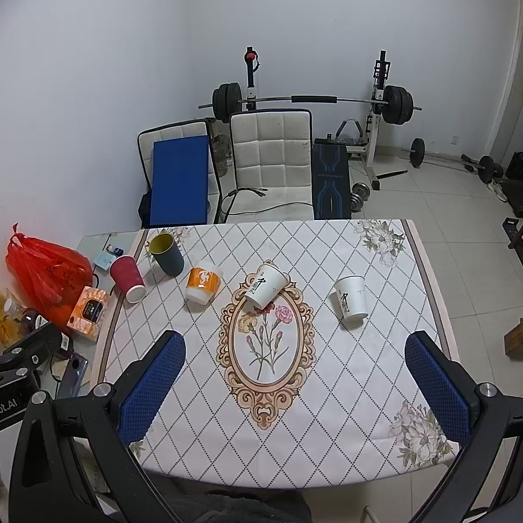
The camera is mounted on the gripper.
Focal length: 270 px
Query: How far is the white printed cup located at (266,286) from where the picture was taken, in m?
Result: 0.559m
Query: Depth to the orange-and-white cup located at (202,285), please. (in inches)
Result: 21.9in
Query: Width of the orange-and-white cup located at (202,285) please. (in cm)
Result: 7.3cm
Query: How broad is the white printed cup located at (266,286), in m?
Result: 0.061m
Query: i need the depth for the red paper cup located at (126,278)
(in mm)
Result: 560mm
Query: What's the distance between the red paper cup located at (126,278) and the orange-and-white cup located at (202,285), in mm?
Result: 214mm
